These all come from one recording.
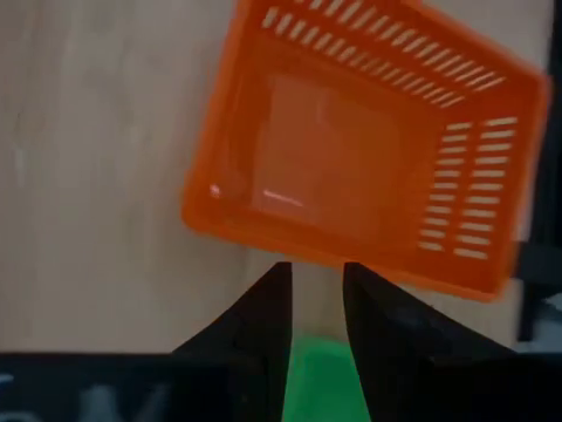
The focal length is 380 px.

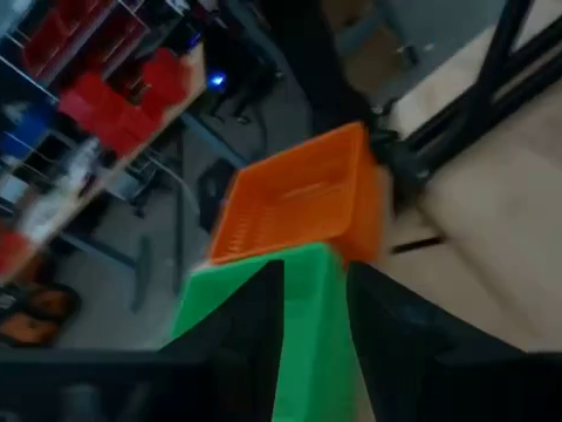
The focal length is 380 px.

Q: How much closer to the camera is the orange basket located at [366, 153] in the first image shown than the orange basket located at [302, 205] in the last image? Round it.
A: 16 centimetres.
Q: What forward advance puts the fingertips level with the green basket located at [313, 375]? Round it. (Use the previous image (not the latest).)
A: 7 centimetres.
